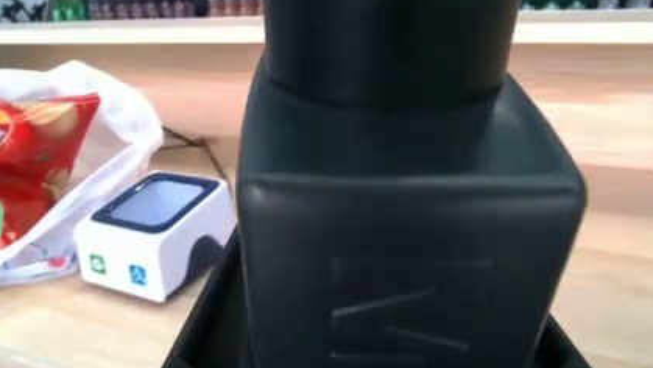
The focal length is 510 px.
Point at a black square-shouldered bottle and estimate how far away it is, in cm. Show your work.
Location: (410, 194)
Endpoints: (239, 208), (583, 208)
Size in pixels = 583 − 239 = 344 px
True size ≈ 3.5 cm
Distance = focal length × true size ÷ size in pixels = 510 × 3.5 ÷ 344 = 5.2 cm
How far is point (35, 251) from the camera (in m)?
0.44
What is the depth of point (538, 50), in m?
0.56
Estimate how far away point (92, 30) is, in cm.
70.3
